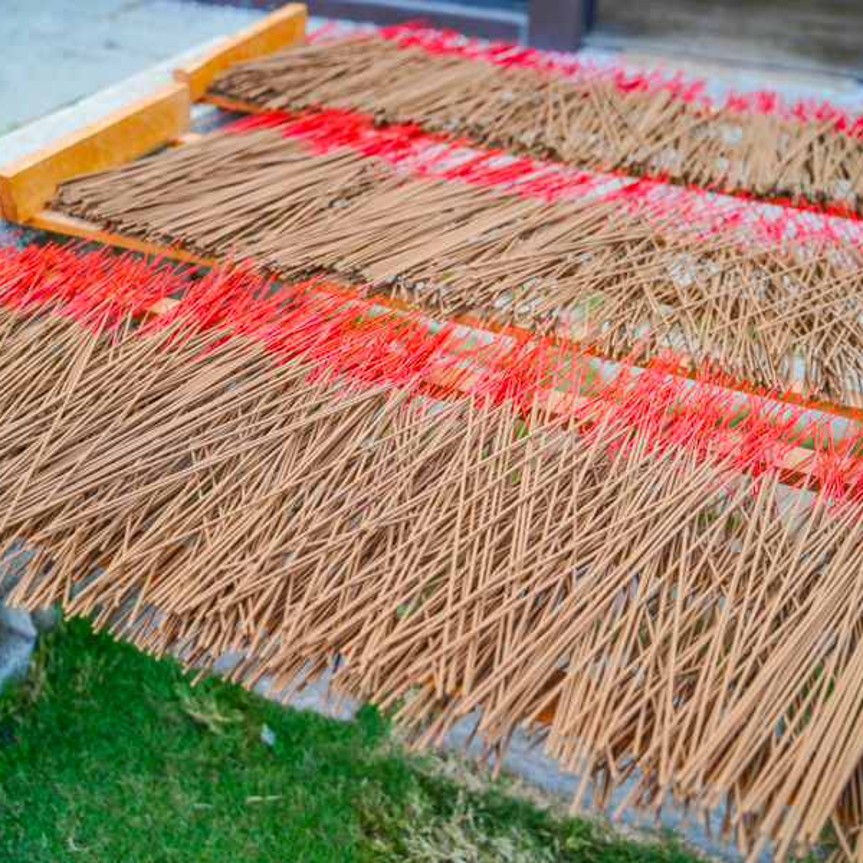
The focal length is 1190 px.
The estimated distance from the wooden plank at x=92, y=150 to the spot at x=66, y=361 is 36.9 centimetres.
The vector from the spot at x=204, y=636 to the spot at x=593, y=721 has a length of 27.1 centimetres.
The spot at x=204, y=636 appears at a camera distance of 82.2 centimetres.
Along the camera's viewing axis, the wooden plank at x=92, y=150 is 127.5 centimetres out.
Depth-wise, of the spot at x=66, y=361 and the spot at x=724, y=732, the nearer is the spot at x=724, y=732.
In camera coordinates, the spot at x=593, y=721 has a depth of 76.3 centimetres.
